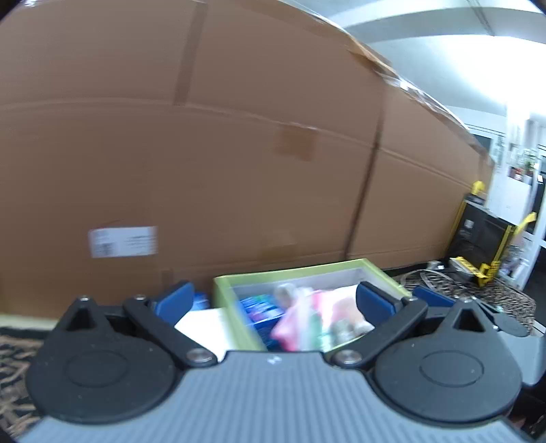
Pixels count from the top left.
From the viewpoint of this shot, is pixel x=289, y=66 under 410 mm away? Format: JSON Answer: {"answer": true}
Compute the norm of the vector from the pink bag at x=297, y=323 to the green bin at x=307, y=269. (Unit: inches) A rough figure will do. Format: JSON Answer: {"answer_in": 5}
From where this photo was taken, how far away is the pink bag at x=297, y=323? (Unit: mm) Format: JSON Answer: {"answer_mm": 283}
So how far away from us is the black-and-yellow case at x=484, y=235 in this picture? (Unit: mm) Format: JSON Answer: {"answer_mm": 618}
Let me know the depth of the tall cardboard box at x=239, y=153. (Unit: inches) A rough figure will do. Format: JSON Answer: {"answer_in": 13}
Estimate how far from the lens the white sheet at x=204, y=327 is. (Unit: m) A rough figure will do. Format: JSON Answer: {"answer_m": 0.30}
